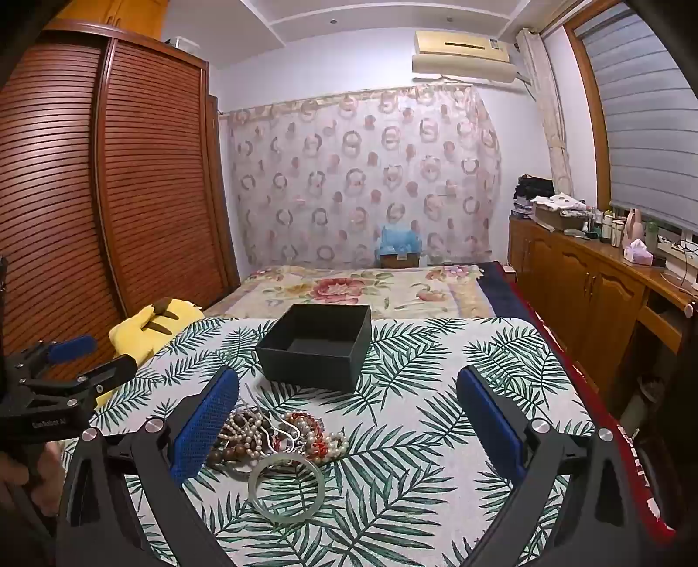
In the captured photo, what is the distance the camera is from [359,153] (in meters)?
1.956

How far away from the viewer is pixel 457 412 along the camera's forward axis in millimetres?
263

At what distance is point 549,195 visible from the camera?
152.6 cm

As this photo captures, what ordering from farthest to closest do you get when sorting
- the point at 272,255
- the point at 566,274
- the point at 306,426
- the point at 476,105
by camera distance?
the point at 272,255 → the point at 476,105 → the point at 566,274 → the point at 306,426

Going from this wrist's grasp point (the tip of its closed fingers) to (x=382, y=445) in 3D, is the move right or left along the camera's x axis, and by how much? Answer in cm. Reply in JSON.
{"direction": "right", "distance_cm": 3.4}

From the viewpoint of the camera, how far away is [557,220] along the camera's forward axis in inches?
49.34

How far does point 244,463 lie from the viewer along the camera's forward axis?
22.3cm

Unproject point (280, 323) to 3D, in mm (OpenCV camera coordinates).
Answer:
(-101, 44, 391)

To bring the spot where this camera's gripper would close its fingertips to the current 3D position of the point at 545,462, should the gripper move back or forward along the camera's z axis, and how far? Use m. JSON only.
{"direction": "back", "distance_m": 0.084}

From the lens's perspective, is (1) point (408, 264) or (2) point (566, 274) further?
(1) point (408, 264)

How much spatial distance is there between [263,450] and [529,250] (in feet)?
6.794

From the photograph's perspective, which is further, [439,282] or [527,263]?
[527,263]

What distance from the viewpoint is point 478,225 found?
1.986 m

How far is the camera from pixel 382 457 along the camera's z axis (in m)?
0.226

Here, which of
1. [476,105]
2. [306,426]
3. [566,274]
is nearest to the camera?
[306,426]

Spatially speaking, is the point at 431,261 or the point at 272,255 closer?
the point at 431,261

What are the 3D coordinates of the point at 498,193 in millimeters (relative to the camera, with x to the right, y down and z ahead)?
(1259, -843, 1889)

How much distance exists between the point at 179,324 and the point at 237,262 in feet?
5.949

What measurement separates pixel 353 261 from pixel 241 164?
135.8 centimetres

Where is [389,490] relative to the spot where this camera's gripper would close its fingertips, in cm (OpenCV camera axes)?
(3.6, 13.7, 6.1)

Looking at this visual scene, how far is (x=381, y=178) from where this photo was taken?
6.629 ft

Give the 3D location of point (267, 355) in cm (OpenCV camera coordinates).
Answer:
(-10.2, 7.8, 32.4)

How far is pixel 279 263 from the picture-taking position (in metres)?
2.404

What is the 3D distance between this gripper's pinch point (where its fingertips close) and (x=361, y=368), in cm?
23.9

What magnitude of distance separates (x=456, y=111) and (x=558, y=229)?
1.222 m

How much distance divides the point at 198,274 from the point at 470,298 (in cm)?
132.2

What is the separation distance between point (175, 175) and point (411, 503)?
1.396 metres
